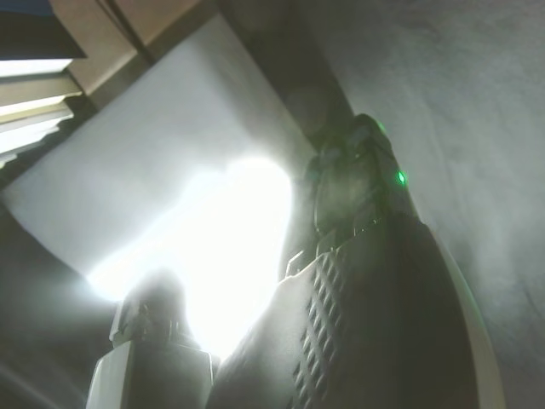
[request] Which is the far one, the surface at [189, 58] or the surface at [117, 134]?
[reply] The surface at [117, 134].
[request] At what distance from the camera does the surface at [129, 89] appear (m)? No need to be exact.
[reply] 0.36m.
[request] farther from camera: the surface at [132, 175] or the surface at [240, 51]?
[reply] The surface at [132, 175].
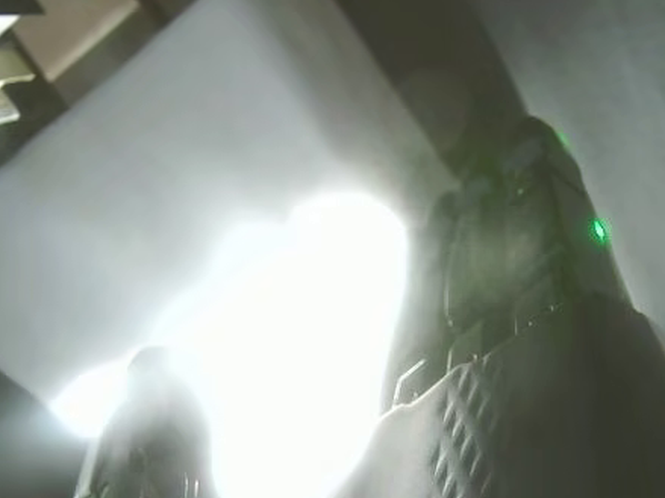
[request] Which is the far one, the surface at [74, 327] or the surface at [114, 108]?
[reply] The surface at [74, 327].
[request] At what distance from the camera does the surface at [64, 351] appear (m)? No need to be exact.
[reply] 0.52m.
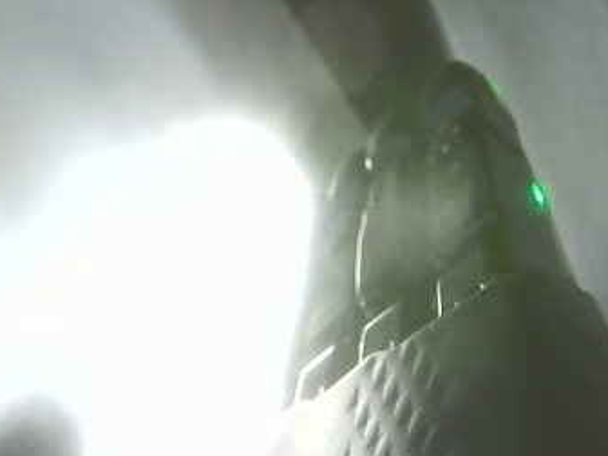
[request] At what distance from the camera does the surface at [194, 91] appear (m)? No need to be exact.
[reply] 0.37m.
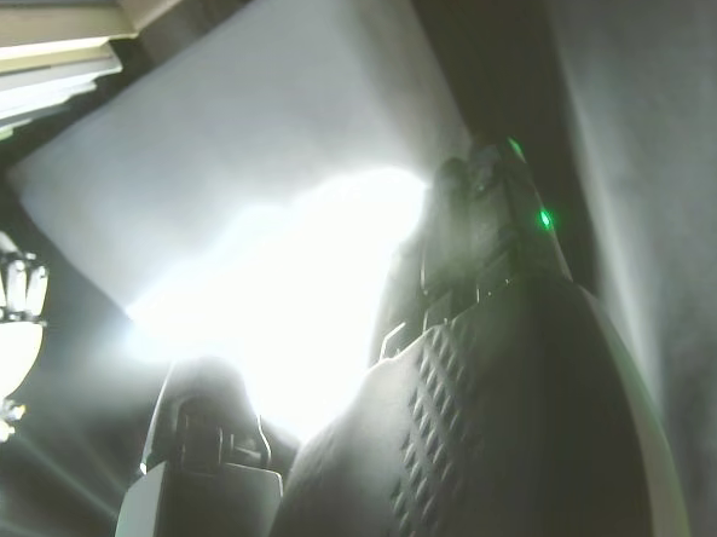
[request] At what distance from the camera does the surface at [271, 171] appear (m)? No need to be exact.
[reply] 0.38m.
